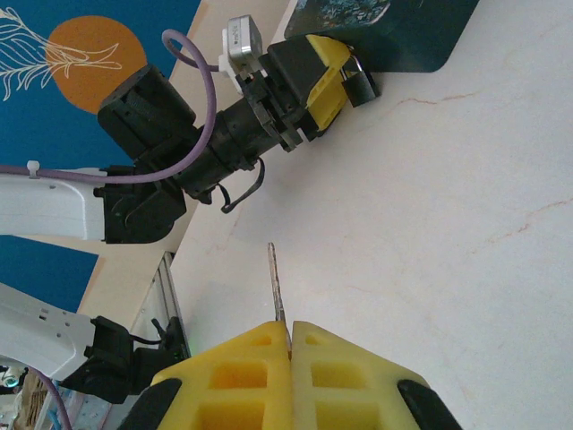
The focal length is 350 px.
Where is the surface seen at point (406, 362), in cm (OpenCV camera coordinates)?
(8.0, 9.7, 23.0)

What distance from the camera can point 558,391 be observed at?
0.533ft

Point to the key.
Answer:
(274, 282)

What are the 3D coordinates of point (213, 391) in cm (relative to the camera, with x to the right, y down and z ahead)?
(-1.2, 3.1, 6.0)

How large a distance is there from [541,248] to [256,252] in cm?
31.1

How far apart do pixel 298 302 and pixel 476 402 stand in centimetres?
17.9

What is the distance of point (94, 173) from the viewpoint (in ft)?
1.108

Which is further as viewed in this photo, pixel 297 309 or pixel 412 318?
pixel 297 309

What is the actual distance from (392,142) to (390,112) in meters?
0.034

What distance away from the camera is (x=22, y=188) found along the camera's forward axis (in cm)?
30.3

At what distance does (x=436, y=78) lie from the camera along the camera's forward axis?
282 mm

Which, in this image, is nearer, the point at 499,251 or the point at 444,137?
the point at 499,251

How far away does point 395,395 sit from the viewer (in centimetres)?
5.9

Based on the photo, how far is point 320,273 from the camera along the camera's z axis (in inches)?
12.95

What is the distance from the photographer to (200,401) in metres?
0.059

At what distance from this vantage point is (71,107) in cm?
60.8

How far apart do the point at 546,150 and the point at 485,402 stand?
144 mm

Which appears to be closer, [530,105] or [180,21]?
[530,105]
